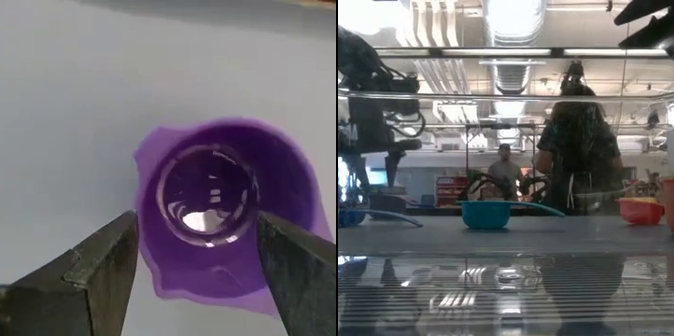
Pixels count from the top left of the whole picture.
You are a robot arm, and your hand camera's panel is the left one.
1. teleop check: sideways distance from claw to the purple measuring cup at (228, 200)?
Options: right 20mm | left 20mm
right 20mm
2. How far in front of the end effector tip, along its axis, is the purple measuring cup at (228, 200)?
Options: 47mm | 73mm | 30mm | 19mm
47mm
